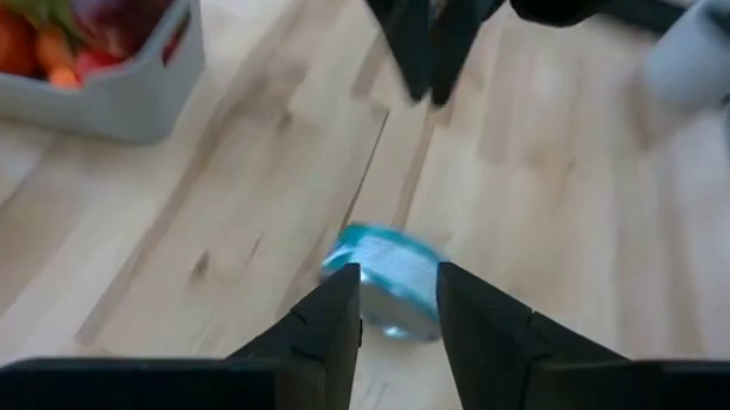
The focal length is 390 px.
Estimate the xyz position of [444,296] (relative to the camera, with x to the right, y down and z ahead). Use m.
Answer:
(0.020, 0.024, 0.100)

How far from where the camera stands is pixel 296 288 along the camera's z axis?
0.270 meters

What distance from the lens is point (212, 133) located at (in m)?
0.321

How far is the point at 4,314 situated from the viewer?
9.20 inches

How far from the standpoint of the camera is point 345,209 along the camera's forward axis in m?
0.306

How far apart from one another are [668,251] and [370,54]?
1.080ft

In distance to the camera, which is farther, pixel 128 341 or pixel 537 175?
pixel 537 175

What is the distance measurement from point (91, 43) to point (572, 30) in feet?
1.634

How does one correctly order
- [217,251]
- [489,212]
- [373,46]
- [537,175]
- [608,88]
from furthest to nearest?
[608,88], [373,46], [537,175], [489,212], [217,251]

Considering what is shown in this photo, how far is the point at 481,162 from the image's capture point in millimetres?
350

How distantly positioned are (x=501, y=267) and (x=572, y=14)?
179mm

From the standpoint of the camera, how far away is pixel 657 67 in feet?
1.432

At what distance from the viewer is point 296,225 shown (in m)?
0.292

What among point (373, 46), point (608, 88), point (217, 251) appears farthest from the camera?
point (608, 88)

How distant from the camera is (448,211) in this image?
320mm

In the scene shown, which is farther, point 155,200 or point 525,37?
point 525,37

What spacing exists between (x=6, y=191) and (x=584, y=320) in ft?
1.409

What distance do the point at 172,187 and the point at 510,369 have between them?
28.6cm

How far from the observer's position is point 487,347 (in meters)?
0.074

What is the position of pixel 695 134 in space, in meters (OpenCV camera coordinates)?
(0.358, -0.076, 0.415)

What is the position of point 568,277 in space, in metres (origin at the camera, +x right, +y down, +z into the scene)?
(0.163, 0.058, 0.307)

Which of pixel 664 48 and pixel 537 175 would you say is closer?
pixel 537 175

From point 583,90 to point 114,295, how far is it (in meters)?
0.473
